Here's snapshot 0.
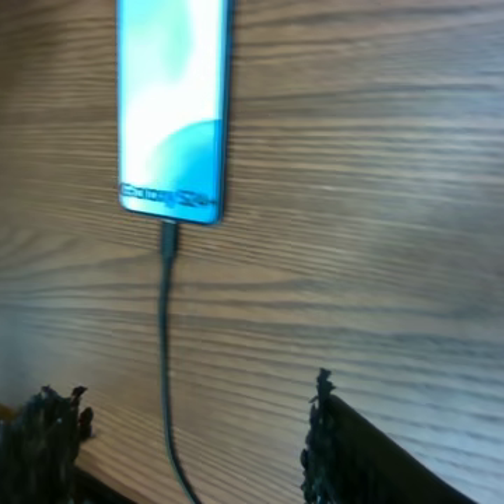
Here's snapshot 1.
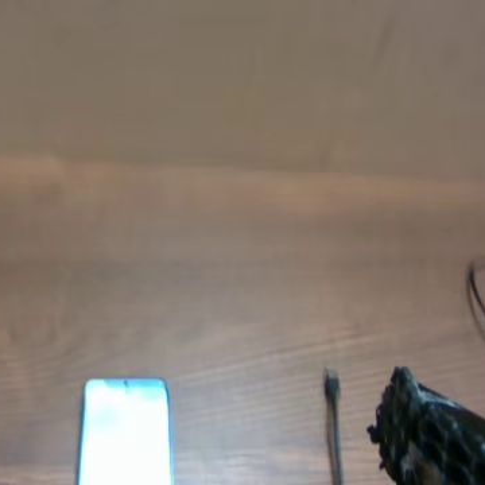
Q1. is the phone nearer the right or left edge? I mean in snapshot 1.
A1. left

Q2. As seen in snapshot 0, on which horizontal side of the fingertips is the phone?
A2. left

